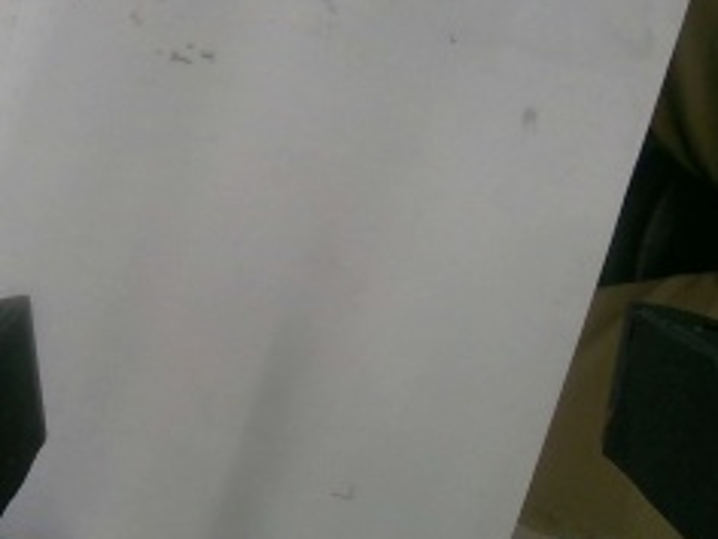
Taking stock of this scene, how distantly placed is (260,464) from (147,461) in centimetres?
4.1

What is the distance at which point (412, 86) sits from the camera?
239mm

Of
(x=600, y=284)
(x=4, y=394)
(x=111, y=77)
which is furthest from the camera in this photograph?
(x=600, y=284)

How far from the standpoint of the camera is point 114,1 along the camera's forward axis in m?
0.225

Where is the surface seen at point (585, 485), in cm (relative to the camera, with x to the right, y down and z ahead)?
(12.5, 12.2, 39.1)

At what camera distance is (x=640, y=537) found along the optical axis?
40.1cm

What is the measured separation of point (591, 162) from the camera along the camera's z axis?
0.247m

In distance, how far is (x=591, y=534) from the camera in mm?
404

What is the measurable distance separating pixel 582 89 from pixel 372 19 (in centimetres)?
7.7

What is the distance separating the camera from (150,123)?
227 mm

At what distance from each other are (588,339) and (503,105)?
8.41 inches

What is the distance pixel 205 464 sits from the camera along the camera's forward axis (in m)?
0.231

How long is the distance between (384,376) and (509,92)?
0.357ft

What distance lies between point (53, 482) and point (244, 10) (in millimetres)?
183

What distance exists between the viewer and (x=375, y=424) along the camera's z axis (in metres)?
0.238

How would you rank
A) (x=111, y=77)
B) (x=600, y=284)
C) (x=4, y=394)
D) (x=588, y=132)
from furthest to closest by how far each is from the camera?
1. (x=600, y=284)
2. (x=588, y=132)
3. (x=111, y=77)
4. (x=4, y=394)

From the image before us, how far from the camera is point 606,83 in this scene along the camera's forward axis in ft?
0.813

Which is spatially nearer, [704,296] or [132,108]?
[132,108]

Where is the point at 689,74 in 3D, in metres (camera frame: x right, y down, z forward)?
(0.193, -0.116, 0.428)

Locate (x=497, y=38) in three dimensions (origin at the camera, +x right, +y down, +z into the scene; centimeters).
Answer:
(4.7, -8.1, 24.3)

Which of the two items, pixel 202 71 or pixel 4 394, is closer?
pixel 4 394

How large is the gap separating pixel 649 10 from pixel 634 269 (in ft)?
0.961

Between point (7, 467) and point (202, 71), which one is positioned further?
point (202, 71)
